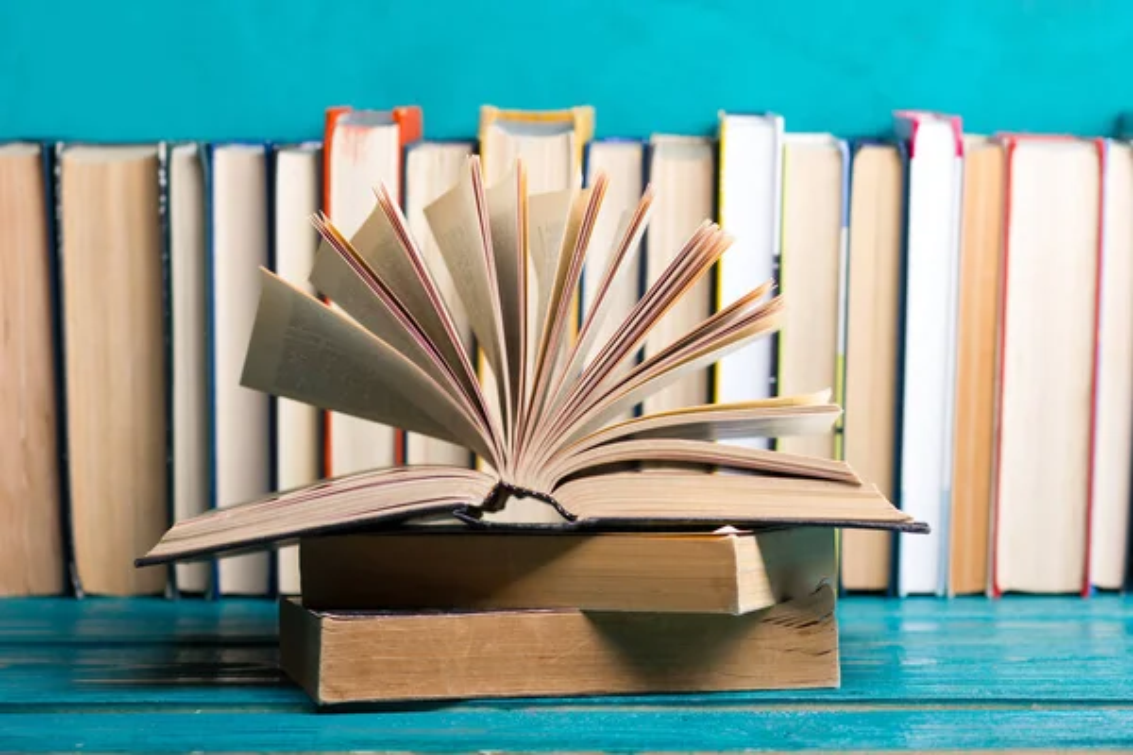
Input: Tell me how long the closed book near 556,652 is, end to end.
Output: 7.9 in
